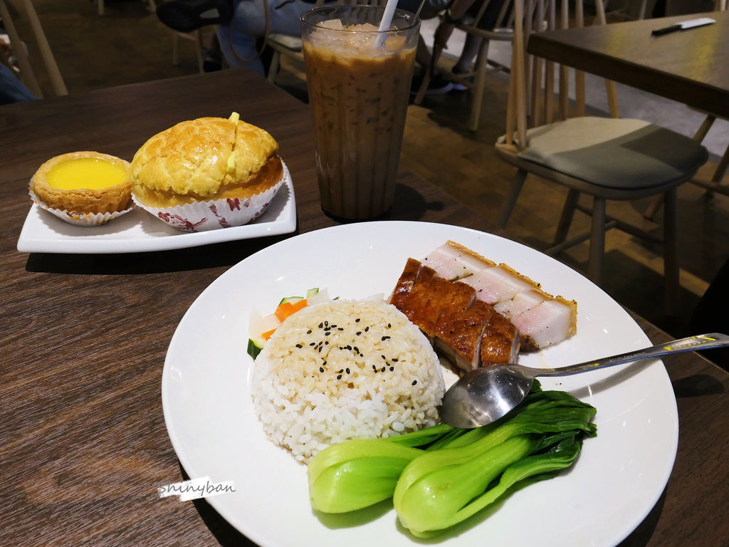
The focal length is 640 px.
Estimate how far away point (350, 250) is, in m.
0.459
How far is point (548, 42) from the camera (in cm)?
66.3
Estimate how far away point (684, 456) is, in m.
0.338
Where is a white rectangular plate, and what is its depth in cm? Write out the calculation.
Location: (147, 232)
Endpoints: (18, 241), (295, 221)
Apparent size = √((295 − 18)² + (241 − 221)²) = 278 px
Actual size ≈ 19.9 cm
Distance from the camera = focal length × actual size ÷ apparent size = 640 × 19.9 ÷ 278 = 45.8 cm
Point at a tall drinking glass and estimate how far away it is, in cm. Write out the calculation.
Location: (358, 102)
Endpoints: (357, 218), (358, 6)
Apparent size = √((358 − 357)² + (218 − 6)²) = 212 px
Actual size ≈ 15.4 cm
Distance from the camera = focal length × actual size ÷ apparent size = 640 × 15.4 ÷ 212 = 46.5 cm
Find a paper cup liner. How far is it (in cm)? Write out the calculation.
Location: (216, 210)
Endpoints: (139, 207), (290, 181)
Apparent size = √((290 − 139)² + (207 − 181)²) = 153 px
Actual size ≈ 10.9 cm
Distance from the camera = focal length × actual size ÷ apparent size = 640 × 10.9 ÷ 153 = 45.6 cm
